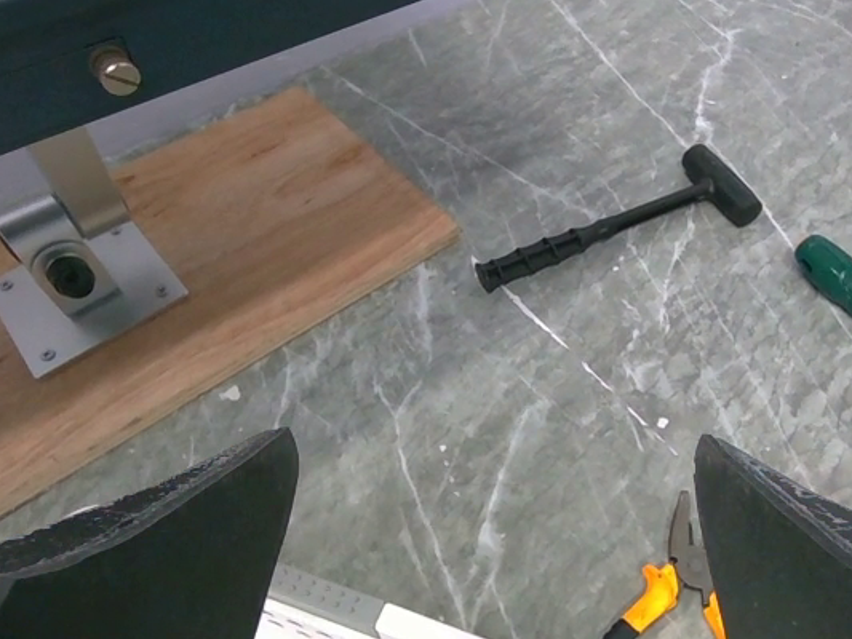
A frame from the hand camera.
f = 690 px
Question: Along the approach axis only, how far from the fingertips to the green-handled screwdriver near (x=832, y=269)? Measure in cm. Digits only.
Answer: 24.8

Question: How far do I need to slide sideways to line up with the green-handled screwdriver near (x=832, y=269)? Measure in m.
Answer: right 0.201

